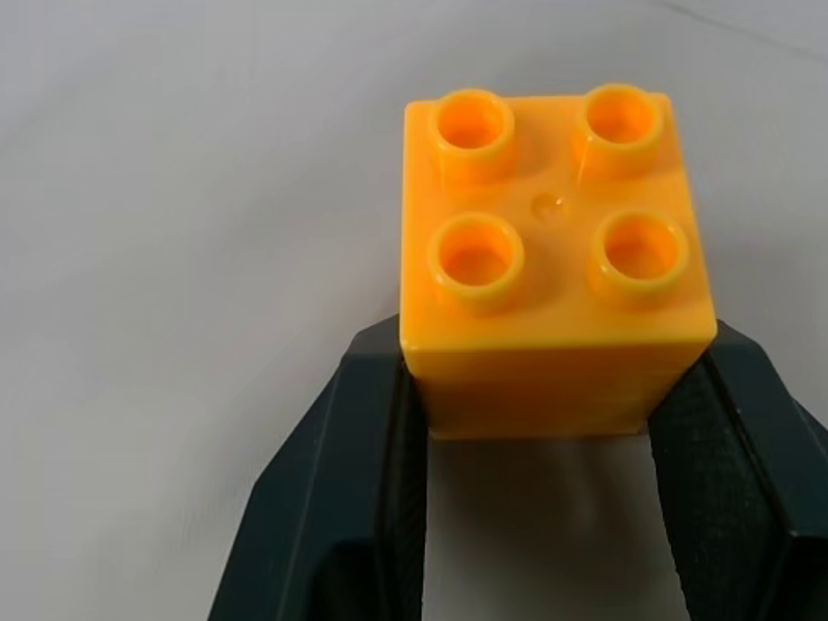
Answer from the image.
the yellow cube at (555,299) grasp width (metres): 0.03
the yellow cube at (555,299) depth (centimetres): 7
